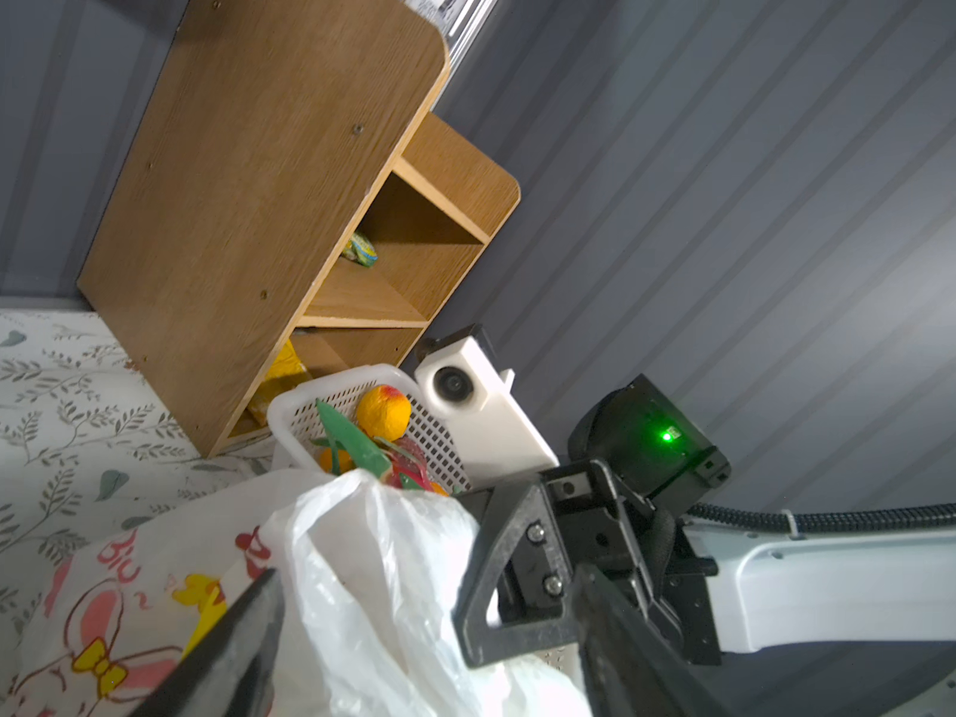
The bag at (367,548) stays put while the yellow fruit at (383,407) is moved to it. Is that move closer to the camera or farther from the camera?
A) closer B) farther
A
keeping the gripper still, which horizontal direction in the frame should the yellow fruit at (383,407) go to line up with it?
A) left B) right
B
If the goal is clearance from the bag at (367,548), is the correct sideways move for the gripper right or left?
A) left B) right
B
